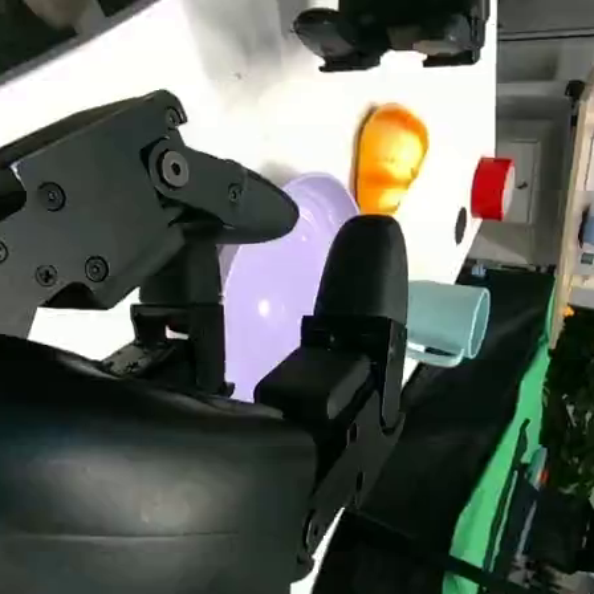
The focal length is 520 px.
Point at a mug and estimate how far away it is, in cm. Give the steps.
Pixel: (448, 314)
Endpoints: (446, 366), (449, 286)
Apparent span = sqrt((449 - 446)^2 + (366 - 286)^2) = 80 px
True span: about 9.0 cm
Distance from the camera = focal length * true span / apparent span = 520 * 9.0 / 80 = 58.5 cm
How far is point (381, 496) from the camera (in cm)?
95.7
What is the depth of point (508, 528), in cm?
132.6
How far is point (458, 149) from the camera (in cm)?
68.7
